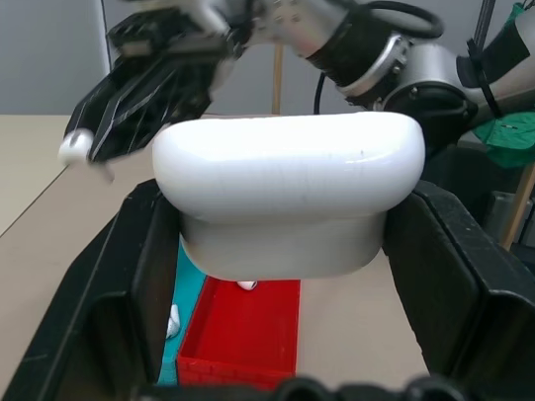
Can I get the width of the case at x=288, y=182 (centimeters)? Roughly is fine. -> 5 cm.
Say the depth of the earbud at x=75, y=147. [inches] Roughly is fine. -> 6 in.
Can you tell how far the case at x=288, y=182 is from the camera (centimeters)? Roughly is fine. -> 7 cm.
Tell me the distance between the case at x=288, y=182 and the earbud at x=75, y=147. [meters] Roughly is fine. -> 0.11 m.
